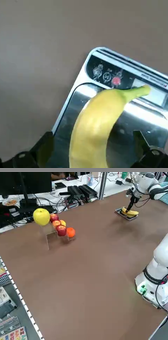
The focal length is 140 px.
The scale at <136, 84> lies ahead of the gripper tips, along the gripper axis, by 4.8 centimetres.
The off-center distance of the yellow banana at <98, 123> from the gripper centerline is 0.5 centimetres to the right.
Aligning the claw with the scale at <136, 84> in the end effector's frame takes 5.9 centimetres to the right and 5.0 centimetres up.
Aligning the fingers with the yellow banana at <98, 123>, as seen in the wrist camera, takes a vertical move of 1.8 centimetres up.
